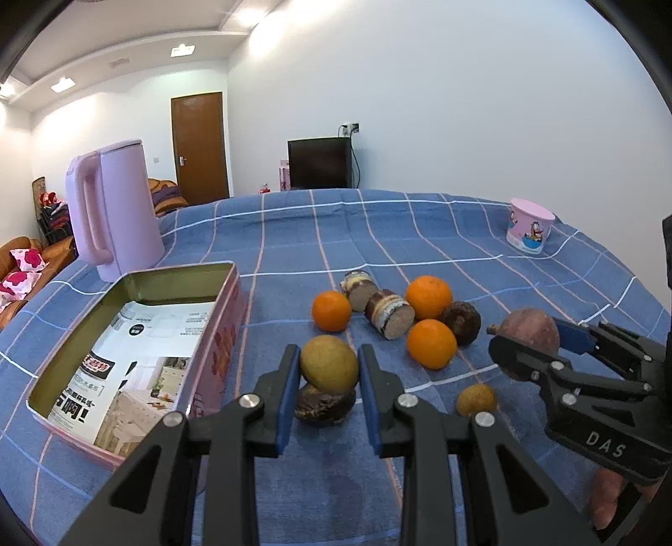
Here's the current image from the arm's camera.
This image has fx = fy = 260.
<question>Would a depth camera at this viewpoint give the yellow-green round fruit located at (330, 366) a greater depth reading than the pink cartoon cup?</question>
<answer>No</answer>
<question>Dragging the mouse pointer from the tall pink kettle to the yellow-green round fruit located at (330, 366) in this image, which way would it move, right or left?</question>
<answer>Right</answer>
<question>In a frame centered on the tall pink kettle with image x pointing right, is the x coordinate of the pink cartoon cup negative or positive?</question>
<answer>Positive</answer>
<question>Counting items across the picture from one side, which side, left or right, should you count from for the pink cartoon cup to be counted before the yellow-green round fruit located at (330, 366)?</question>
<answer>Right</answer>
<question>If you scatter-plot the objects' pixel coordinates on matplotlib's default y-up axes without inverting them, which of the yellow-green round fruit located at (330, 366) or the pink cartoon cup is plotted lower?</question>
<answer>The pink cartoon cup</answer>
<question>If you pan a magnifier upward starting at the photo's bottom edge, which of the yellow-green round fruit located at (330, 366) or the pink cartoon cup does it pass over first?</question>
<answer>The yellow-green round fruit</answer>
